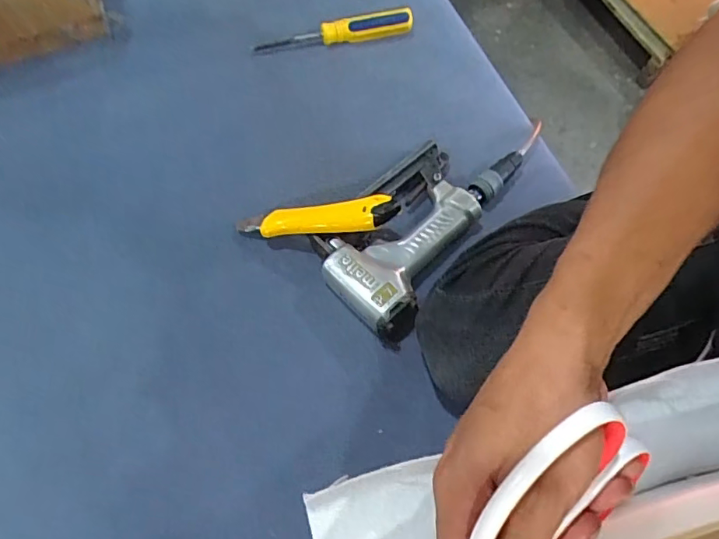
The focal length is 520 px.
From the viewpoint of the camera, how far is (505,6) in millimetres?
1658

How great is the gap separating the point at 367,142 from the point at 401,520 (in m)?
0.404

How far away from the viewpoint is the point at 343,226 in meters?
0.498

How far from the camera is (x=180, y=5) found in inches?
25.70

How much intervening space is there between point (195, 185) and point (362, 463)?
1.094 feet

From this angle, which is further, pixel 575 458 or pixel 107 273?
pixel 107 273

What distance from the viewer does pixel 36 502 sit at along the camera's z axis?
0.457m

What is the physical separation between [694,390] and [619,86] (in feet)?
5.044

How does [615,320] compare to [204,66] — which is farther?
[204,66]

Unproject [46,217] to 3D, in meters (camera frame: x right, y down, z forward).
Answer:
(-0.321, -0.053, 0.534)

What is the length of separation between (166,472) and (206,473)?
0.037m

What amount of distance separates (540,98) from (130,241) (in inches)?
54.72

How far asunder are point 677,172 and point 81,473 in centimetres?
51.0

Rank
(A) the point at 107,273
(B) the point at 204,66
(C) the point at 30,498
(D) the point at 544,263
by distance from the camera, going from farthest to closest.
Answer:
(B) the point at 204,66 > (A) the point at 107,273 > (C) the point at 30,498 > (D) the point at 544,263

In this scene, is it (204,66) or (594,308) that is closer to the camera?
(594,308)

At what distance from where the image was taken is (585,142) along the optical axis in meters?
1.526

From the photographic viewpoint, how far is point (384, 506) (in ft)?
0.999

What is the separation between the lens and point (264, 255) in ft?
1.758

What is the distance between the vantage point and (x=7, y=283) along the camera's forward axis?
1.624ft

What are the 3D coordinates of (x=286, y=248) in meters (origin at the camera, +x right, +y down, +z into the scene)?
(-0.075, -0.021, 0.537)

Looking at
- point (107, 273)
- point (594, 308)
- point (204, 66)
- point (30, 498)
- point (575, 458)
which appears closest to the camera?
point (575, 458)

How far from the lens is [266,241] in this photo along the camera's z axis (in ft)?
1.759

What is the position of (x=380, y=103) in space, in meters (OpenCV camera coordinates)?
(0.025, -0.189, 0.597)
